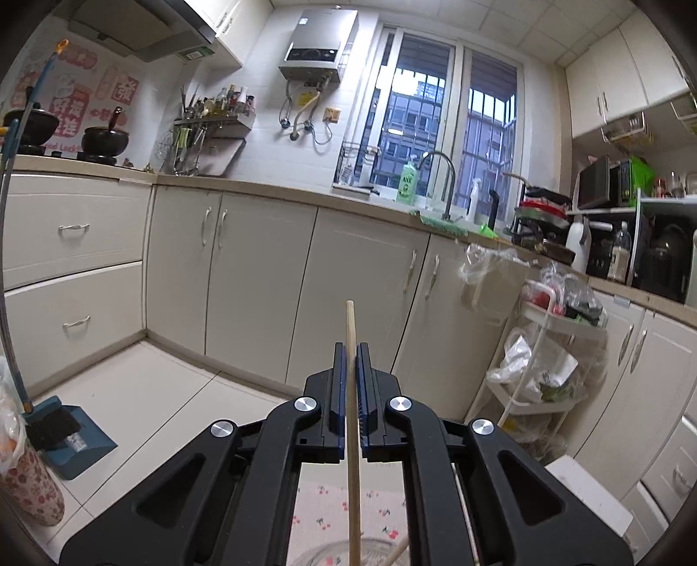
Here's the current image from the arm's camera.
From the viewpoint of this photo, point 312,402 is 7.8 centimetres away.
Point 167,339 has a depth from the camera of 103.6 centimetres.
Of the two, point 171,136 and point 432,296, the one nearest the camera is point 432,296.
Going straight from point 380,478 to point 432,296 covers 62.1 centimetres.
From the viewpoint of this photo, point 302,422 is 7.1 centimetres away.
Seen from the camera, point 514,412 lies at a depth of 64.0 centimetres.
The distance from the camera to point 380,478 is 68.1 centimetres.
